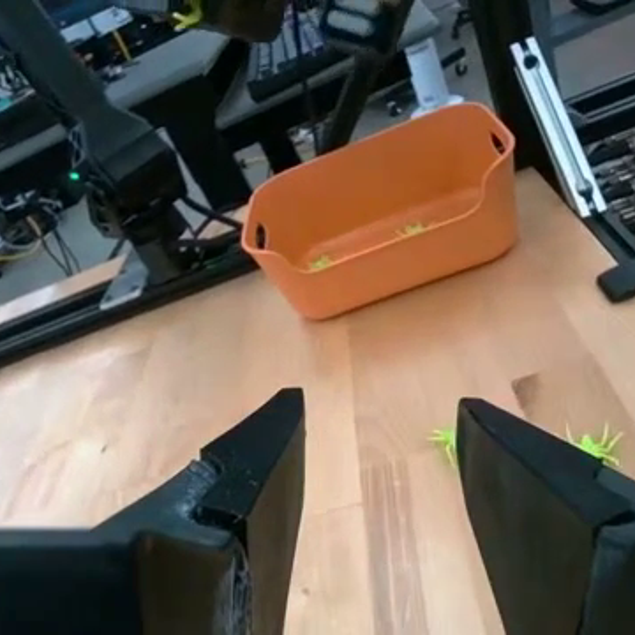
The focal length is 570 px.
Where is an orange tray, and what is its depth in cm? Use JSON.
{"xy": [387, 214], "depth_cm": 51.9}
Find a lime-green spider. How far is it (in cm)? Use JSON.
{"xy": [441, 438], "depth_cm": 31.4}
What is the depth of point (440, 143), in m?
0.488
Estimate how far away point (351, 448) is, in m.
0.335
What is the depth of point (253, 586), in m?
0.065
